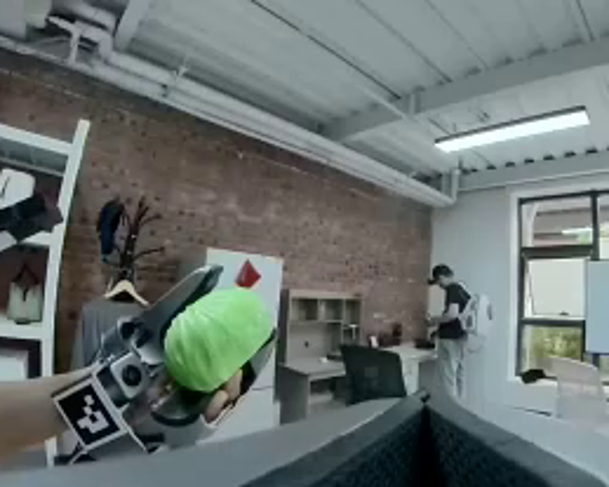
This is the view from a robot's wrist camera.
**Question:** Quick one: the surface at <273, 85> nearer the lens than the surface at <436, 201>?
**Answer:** yes

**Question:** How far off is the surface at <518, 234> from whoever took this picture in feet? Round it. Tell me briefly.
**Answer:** Looks like 11 ft.

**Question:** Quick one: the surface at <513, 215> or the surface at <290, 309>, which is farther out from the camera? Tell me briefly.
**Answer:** My answer is the surface at <513, 215>.

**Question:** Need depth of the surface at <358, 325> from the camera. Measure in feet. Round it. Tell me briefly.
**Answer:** The camera is 11 ft from the surface at <358, 325>.

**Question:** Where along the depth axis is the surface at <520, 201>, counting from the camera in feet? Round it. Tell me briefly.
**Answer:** 11 ft.

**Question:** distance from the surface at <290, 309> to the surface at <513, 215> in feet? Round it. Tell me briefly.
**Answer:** roughly 8 ft

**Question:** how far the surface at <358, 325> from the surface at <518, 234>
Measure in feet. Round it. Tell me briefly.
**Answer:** Around 7 ft.

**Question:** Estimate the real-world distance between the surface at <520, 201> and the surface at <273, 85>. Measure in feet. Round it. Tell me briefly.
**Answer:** Looks like 10 ft.

